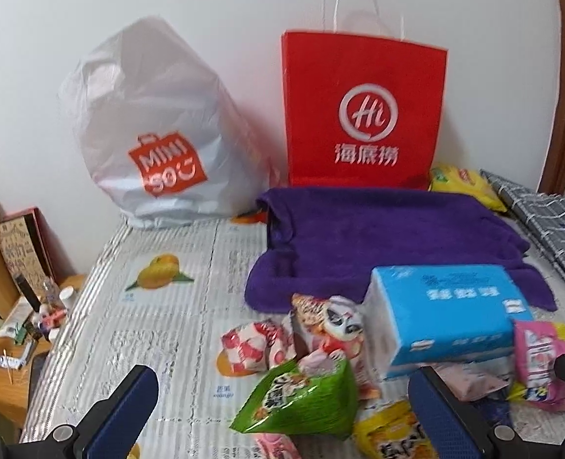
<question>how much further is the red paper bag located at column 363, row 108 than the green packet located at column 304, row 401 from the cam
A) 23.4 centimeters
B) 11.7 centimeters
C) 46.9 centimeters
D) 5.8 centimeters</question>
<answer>A</answer>
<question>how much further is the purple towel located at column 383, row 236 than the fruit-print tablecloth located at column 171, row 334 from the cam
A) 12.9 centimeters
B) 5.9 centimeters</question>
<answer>A</answer>
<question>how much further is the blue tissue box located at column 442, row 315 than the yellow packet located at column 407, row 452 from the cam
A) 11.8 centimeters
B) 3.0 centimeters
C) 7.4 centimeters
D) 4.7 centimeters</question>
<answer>C</answer>
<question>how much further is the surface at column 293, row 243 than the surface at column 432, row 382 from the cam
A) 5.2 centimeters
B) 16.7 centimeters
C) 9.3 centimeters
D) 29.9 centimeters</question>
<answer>D</answer>
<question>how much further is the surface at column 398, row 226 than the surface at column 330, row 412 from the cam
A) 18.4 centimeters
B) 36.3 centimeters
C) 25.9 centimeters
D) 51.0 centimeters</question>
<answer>C</answer>
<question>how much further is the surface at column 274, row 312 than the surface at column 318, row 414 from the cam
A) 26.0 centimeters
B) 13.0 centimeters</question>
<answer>B</answer>
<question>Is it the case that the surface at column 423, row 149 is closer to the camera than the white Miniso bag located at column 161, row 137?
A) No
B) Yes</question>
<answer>A</answer>
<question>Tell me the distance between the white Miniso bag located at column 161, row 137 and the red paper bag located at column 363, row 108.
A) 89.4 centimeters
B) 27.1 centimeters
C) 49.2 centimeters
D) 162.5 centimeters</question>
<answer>B</answer>
